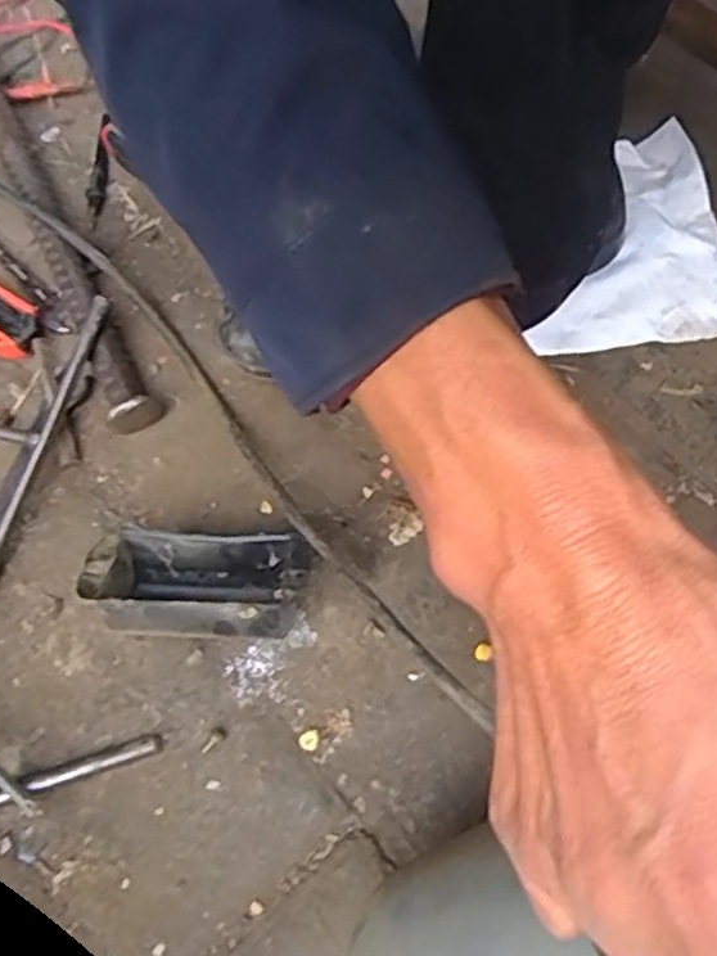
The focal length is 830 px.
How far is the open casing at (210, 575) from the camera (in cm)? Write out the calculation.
Opposite edges: (77, 577), (304, 586)
True size ~ 11.4 cm
Size in pixels = sqrt((304 - 77)**2 + (586 - 577)**2) = 227 px
Depth = focal length * true size / size in pixels = 830 * 11.4 / 227 = 41.7 cm
